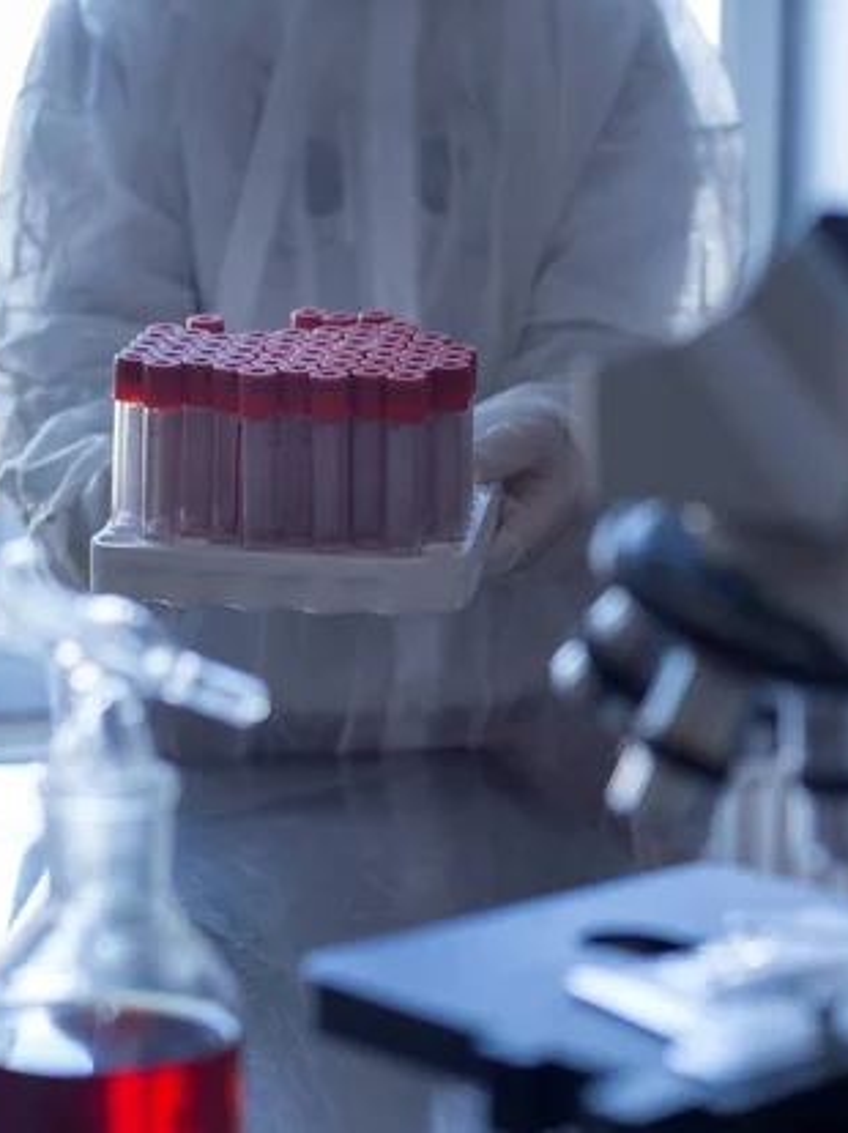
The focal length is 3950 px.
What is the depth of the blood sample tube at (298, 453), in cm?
168.1
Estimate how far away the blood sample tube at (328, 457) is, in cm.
167.6
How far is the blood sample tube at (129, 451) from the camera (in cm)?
170.5
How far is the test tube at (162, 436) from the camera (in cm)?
168.8
